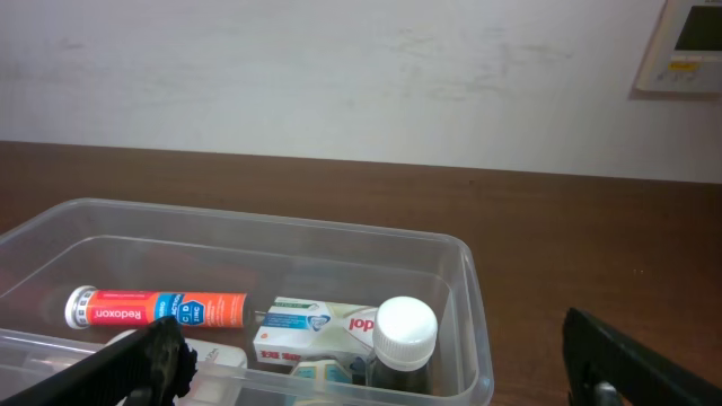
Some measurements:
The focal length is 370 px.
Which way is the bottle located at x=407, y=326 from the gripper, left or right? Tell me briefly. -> From what I can see, right.
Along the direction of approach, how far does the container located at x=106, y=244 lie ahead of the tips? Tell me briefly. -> Estimated 19.4 centimetres.
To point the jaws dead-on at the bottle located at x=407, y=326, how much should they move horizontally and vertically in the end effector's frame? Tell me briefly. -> The gripper should go 2.3 centimetres right and 5.5 centimetres down.
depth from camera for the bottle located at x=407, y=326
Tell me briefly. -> 17.3 centimetres, roughly.
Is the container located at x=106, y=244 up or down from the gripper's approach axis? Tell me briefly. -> Shift down.
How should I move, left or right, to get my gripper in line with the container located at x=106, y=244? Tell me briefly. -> The answer is left.
